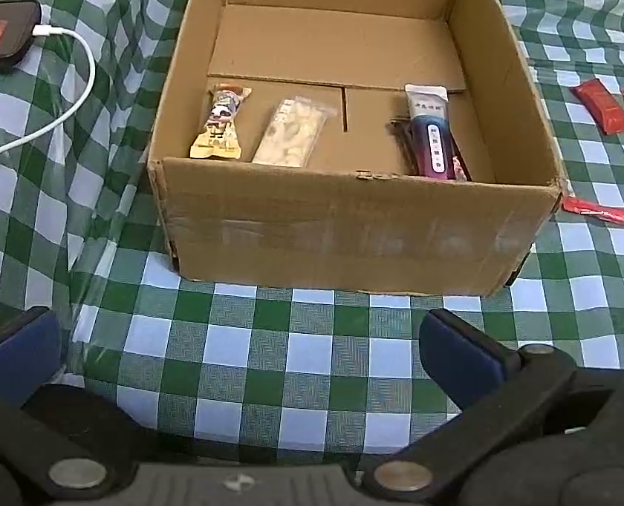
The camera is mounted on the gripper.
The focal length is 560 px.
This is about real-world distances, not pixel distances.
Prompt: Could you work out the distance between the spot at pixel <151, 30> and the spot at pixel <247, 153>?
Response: ~236 mm.

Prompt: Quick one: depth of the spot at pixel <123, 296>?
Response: ~411 mm.

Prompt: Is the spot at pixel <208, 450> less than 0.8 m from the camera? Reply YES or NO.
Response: YES.

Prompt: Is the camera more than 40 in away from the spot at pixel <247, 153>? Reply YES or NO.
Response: NO.

